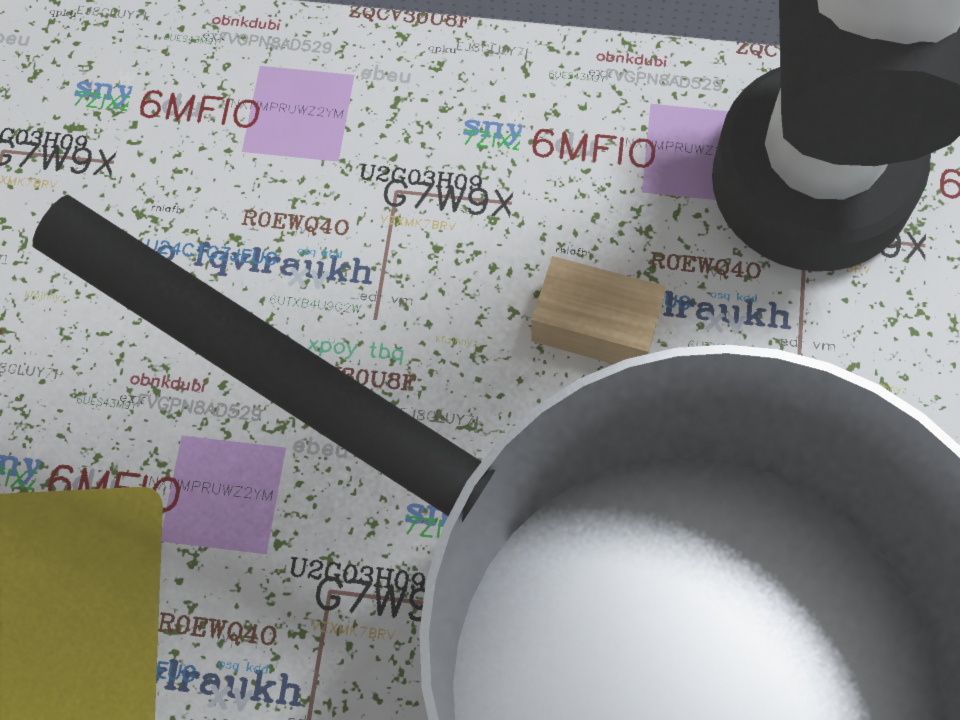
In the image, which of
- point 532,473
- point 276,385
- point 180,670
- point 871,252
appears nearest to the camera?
point 276,385

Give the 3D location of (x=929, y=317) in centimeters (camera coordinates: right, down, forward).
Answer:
(19.2, -1.8, 60.8)

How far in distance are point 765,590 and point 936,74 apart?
0.209 metres

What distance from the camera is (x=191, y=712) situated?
55.7cm

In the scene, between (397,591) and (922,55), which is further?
(397,591)

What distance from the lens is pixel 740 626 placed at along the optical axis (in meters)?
0.559

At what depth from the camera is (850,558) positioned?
568 millimetres

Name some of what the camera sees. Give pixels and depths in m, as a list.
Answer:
- block (596, 312): 0.587 m

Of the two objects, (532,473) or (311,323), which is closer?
(532,473)

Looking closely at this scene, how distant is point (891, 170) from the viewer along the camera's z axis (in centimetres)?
59.4

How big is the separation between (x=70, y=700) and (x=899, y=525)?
0.328 m

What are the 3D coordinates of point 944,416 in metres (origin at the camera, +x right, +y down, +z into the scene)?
(0.193, 0.024, 0.592)

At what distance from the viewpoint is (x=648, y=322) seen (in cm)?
58.5

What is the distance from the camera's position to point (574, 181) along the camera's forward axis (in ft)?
2.085

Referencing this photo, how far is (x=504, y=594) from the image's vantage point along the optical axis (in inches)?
22.29

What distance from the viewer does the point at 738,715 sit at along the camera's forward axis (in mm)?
547

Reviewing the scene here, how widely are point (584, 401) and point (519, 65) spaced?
22.4 centimetres

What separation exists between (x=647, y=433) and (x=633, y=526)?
0.148 ft
